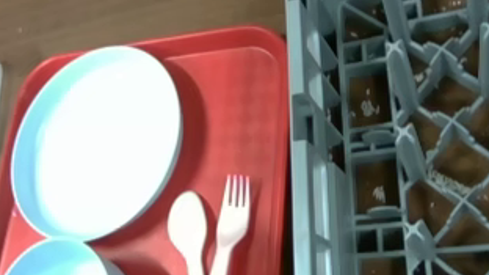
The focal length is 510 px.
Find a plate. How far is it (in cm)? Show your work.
Position in the image: (102, 128)
Endpoints: (24, 218), (168, 73)
Size in pixels = √((168 - 24)² + (218 - 73)²) = 204 px
Physical size ≈ 18.4 cm
Distance from the camera = focal length × physical size / size in pixels = 510 × 18.4 / 204 = 46.0 cm
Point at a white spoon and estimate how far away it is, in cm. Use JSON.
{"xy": [185, 223], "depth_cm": 40.2}
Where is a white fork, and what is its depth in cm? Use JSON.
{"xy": [234, 212], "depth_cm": 38.8}
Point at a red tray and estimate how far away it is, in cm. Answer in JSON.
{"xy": [228, 65], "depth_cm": 44.1}
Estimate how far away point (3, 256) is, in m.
0.473
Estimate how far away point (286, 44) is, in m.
0.411
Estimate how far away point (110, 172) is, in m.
0.454
